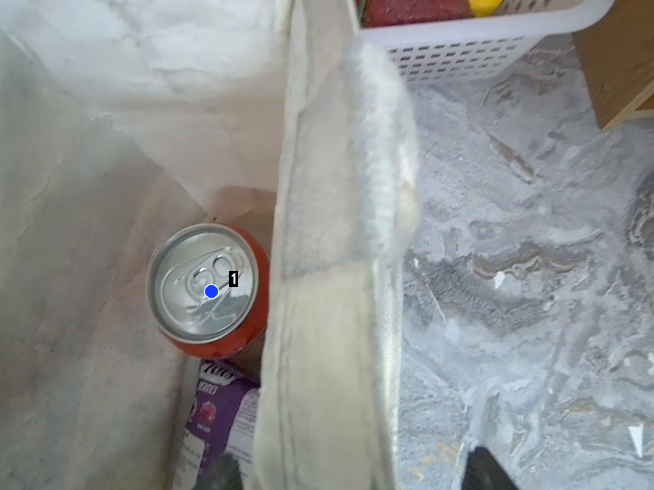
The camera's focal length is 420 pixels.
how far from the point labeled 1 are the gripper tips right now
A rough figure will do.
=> 12 cm
